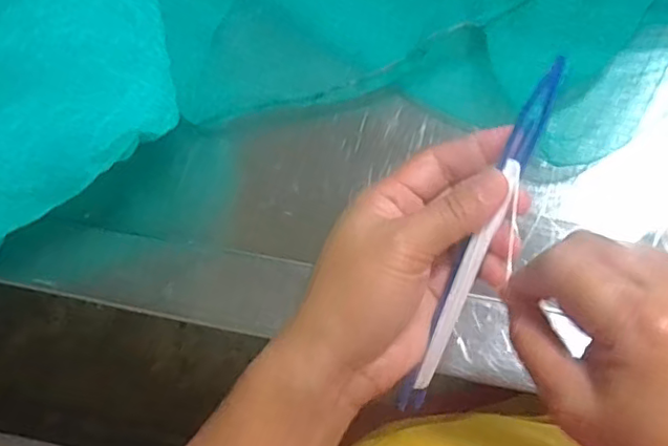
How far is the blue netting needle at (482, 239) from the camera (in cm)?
28.9
